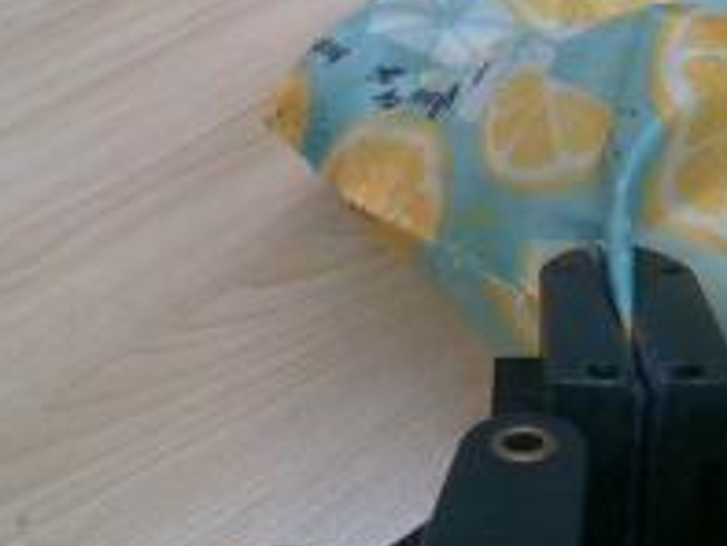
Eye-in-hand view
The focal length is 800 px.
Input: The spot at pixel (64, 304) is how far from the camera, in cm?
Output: Its depth is about 26.1 cm.
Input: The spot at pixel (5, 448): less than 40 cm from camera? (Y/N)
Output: Y
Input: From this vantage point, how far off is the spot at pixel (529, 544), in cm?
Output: About 5.9 cm.
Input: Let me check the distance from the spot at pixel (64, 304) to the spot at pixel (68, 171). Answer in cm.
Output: About 4.9 cm apart.
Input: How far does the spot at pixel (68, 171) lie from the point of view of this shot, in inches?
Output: It's about 11.2 in away.
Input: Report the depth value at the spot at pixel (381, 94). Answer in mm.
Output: I'd estimate 192 mm.
